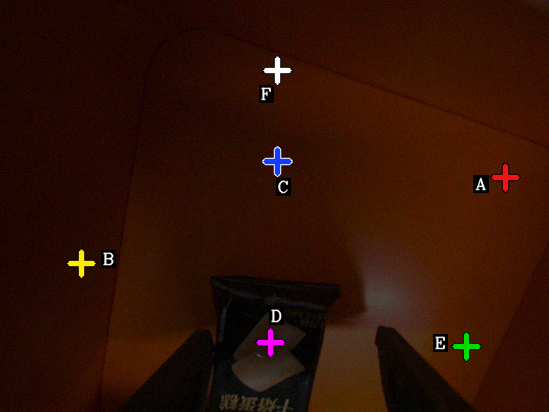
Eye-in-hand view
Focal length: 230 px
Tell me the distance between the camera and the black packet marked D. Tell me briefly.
Somewhere near 90 mm.
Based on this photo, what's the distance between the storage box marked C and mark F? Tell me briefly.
It's about 32 mm.
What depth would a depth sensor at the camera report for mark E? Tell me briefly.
It's about 107 mm away.
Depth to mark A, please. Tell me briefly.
It's about 92 mm away.
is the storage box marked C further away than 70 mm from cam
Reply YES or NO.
YES
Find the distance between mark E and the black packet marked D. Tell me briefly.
I get 98 mm.
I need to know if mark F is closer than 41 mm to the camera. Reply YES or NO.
NO
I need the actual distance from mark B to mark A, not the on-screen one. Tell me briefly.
Best guess: 167 mm.
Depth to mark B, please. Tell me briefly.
It's roughly 83 mm from the lens.
